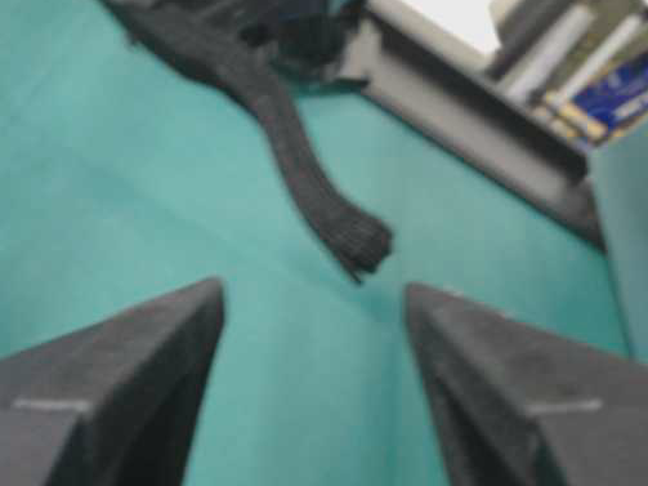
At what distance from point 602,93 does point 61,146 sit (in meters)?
2.951

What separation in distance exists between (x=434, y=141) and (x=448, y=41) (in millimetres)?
462

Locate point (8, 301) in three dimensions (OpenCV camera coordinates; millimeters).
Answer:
(-131, 24, 349)

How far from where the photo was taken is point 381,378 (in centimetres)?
45.9

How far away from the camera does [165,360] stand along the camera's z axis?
0.114 m

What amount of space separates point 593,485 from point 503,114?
2.656ft

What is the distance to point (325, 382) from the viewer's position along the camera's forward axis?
0.429 metres

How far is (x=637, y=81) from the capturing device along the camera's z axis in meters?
3.017

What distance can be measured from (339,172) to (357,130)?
72mm

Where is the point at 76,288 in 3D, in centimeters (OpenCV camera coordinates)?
(-11.1, 2.0, 37.5)

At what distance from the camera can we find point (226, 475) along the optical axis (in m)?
0.353

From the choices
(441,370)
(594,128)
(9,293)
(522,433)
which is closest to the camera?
(522,433)

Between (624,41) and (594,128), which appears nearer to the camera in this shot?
(624,41)

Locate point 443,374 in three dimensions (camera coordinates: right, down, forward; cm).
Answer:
(1.8, 1.9, 12.3)

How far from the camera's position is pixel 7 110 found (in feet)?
1.409

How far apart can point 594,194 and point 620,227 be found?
8.3 cm

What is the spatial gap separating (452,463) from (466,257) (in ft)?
1.608

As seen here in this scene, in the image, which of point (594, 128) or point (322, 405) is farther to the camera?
point (594, 128)

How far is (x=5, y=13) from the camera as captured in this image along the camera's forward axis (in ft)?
1.589

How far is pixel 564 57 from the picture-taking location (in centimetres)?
314.6

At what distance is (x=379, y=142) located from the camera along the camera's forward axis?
65.5 centimetres

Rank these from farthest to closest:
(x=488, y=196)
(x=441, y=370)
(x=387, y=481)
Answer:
(x=488, y=196), (x=387, y=481), (x=441, y=370)

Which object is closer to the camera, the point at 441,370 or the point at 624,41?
the point at 441,370
